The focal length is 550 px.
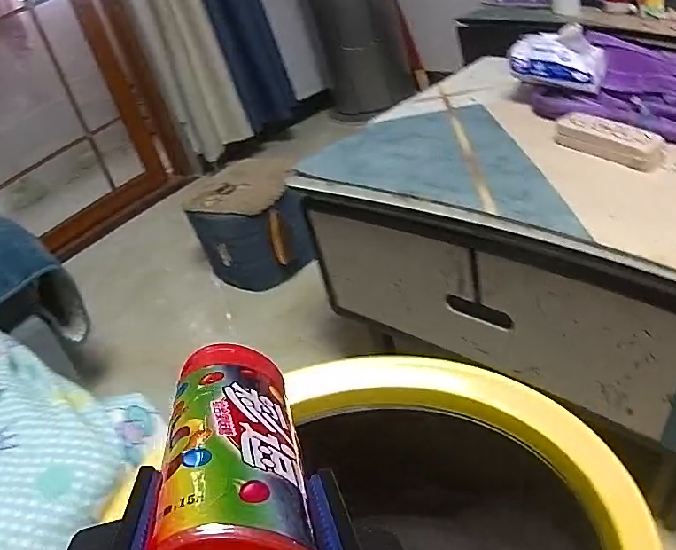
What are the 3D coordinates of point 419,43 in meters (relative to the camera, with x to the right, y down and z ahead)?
(0.405, -1.057, 2.328)

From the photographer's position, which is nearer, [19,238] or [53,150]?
[19,238]

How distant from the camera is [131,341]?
132.5cm

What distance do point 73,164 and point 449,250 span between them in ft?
5.886

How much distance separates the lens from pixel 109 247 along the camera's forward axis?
1865 mm

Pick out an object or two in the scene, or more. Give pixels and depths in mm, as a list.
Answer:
- coffee table (506, 294): 654 mm
- red-capped candy tube (230, 479): 92 mm
- bin (638, 524): 203 mm

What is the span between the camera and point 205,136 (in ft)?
6.715

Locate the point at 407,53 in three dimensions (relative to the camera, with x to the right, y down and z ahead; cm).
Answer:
(33.6, -98.3, 227.9)

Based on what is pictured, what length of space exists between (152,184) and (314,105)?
2.748 feet

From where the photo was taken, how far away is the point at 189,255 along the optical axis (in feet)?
5.404

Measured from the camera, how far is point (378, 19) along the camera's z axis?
2.098 metres

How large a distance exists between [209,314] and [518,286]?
900mm

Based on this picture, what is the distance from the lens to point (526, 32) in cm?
153.4

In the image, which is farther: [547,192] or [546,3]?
[546,3]

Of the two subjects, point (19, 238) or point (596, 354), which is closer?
point (596, 354)

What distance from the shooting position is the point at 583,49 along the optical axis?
0.772 meters

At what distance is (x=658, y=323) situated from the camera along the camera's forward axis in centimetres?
50.7

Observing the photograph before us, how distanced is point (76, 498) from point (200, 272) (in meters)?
1.347
